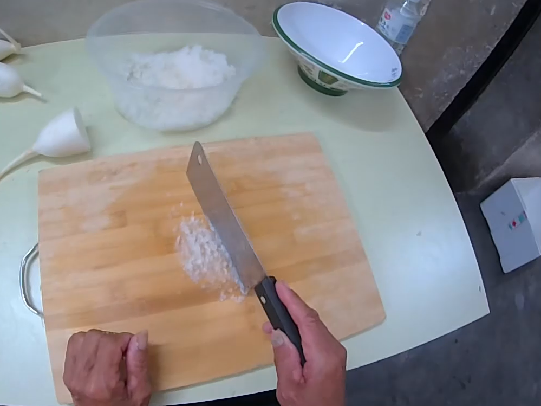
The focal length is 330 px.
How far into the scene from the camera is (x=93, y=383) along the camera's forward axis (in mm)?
202

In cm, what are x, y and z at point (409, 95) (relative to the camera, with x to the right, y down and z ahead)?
(37.7, -27.9, 79.6)

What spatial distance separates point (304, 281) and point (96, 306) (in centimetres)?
22.7

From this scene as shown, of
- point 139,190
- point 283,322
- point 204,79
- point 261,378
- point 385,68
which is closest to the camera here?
point 283,322

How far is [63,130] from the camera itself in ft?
1.104

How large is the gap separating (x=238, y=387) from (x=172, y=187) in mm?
234

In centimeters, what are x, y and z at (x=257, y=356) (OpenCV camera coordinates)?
(-0.8, 15.6, 31.7)

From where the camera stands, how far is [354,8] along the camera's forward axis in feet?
1.923

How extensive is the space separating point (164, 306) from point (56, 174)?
8.08 inches

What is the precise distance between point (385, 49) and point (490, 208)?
153.7cm

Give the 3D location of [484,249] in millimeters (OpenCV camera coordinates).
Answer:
(1264, 238, 1629)

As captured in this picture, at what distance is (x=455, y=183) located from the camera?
1881 mm

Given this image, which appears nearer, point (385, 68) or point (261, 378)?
point (261, 378)

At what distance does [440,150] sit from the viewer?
1.989m

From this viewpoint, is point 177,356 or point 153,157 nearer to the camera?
point 177,356

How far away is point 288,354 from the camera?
25.3 centimetres

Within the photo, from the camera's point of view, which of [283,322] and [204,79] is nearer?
[283,322]

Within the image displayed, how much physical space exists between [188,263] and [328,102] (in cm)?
37.9

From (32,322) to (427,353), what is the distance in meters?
1.378

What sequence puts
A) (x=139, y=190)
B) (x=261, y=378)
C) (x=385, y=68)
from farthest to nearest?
1. (x=385, y=68)
2. (x=139, y=190)
3. (x=261, y=378)

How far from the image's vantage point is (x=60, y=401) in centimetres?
23.4

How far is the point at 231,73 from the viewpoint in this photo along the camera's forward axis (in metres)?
0.467

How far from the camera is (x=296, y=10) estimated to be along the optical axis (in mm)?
556
